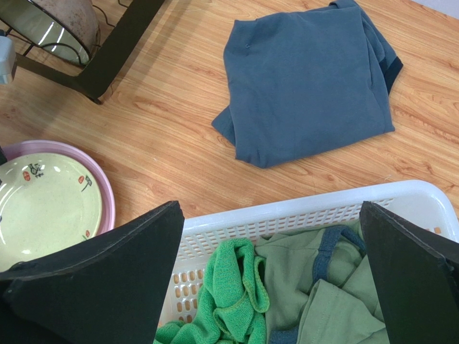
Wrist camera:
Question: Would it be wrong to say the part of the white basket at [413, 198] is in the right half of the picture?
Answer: no

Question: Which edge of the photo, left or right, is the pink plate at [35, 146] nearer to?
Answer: left

